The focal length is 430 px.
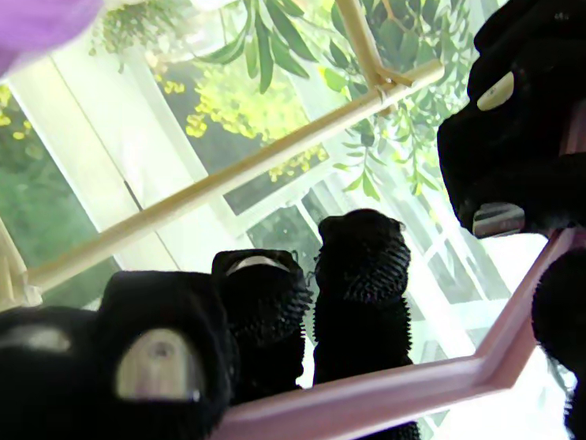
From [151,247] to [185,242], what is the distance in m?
0.037

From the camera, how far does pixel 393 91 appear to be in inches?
12.31

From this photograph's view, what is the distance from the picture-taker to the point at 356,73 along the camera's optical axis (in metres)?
0.617

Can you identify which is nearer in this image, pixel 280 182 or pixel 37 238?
pixel 37 238

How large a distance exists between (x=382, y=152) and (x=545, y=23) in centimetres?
48.4

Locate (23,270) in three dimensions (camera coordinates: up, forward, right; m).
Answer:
(-0.030, 0.247, -0.163)

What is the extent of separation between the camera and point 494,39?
0.173m

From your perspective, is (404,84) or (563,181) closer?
(563,181)

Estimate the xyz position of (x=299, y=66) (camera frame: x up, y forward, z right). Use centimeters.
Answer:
(19.7, 56.7, 0.6)

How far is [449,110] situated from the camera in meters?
0.686

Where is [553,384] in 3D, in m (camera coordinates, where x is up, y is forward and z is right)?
(-0.263, 0.712, 0.414)

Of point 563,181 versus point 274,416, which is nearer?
point 274,416

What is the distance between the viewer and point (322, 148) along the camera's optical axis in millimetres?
580

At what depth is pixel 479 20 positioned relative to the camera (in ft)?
2.266

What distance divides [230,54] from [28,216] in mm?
287

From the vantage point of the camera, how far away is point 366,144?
62.3 centimetres

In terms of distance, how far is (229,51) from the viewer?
1.670 feet

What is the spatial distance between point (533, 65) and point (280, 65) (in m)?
0.440

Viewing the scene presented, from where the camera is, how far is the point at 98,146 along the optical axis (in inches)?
16.83

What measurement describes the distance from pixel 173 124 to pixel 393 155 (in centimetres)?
32.7

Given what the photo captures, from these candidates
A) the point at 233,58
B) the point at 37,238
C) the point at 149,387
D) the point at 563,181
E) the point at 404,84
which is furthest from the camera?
the point at 233,58

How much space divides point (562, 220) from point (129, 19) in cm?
44.4

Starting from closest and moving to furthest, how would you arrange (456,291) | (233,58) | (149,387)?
(149,387) < (233,58) < (456,291)
